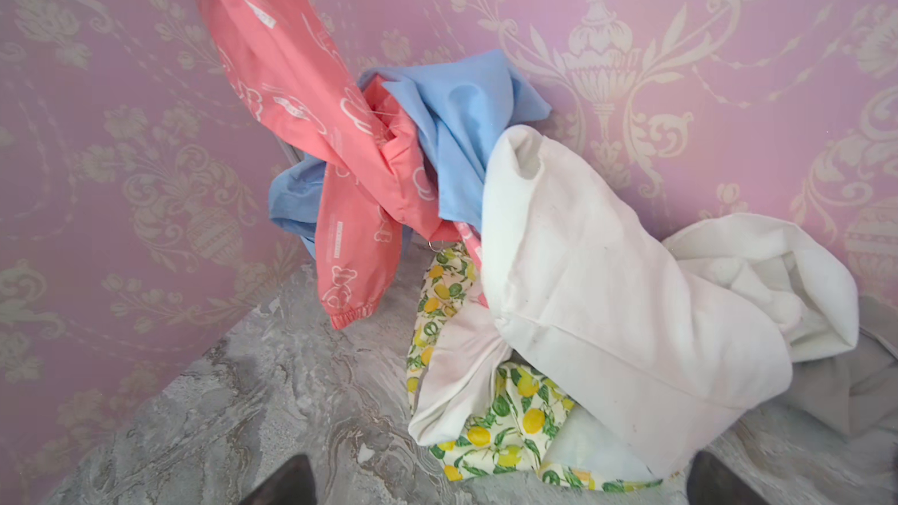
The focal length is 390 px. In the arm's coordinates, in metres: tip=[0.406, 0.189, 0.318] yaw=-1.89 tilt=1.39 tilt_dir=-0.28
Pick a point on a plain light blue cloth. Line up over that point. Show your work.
Plain light blue cloth: at (469, 98)
Spot straight below the gripper: below the image
Offset right in the image ≈ -0.014 m
Offset up in the image ≈ 0.253 m
Image right, in the arm's axes = (cos(yaw), sin(yaw)) = (cos(-1.89), sin(-1.89)) = (-0.314, -0.949)
Image up, in the arm's axes = (-sin(yaw), cos(yaw)) = (0.949, -0.314)
Move = offset right * image right + offset up * image up = -0.014 * (-0.314, -0.949) + 0.253 * (0.949, -0.314) = (0.244, -0.066) m
Goal = tip + move = (0.406, 0.189) + (0.244, -0.066) = (0.650, 0.123) m
Distance to move = sqrt(0.244^2 + (-0.066)^2) = 0.253 m
Lined up already (within 0.02 m)? 0.253 >= 0.02, so no
